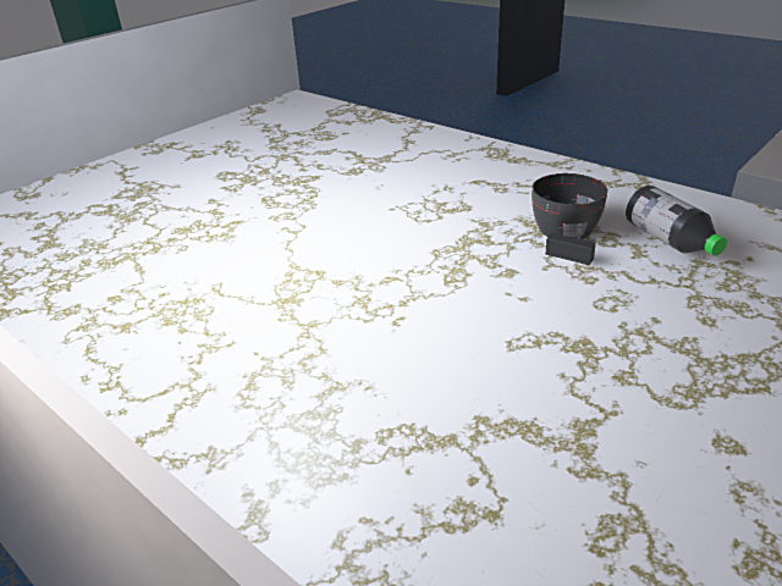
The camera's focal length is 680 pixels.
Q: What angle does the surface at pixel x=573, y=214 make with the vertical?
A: Approx. 4°
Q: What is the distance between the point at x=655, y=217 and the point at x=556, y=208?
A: Approx. 15.5 cm
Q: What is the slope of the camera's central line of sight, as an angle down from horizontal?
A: Approx. 34°
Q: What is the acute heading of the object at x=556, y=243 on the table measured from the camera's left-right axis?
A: Approx. 32°
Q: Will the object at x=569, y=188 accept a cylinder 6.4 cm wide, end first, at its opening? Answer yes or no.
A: Yes
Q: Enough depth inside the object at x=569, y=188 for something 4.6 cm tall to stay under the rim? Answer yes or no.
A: Yes
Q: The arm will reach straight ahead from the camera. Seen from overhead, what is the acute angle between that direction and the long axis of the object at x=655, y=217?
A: Approx. 23°
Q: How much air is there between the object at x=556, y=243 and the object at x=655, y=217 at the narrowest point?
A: Approx. 10.6 cm
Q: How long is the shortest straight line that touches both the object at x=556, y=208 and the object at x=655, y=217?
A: Approx. 3.8 cm
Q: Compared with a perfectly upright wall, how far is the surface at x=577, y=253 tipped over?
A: Approx. 1°
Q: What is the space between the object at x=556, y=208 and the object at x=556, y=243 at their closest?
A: Approx. 2.0 cm
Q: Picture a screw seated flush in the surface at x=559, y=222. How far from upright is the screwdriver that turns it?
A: Approx. 79°
